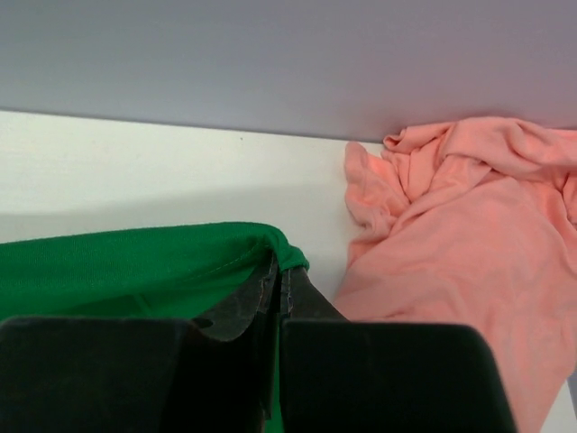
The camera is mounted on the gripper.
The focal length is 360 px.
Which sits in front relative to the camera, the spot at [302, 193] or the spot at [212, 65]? the spot at [212, 65]
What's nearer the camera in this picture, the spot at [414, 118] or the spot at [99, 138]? the spot at [99, 138]
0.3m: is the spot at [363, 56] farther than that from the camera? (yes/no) no
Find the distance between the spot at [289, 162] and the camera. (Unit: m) 0.295m
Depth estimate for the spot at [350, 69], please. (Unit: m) 0.221m
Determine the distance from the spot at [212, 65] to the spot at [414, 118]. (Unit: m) 0.171m
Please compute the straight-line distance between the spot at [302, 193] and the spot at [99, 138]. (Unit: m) 0.155m
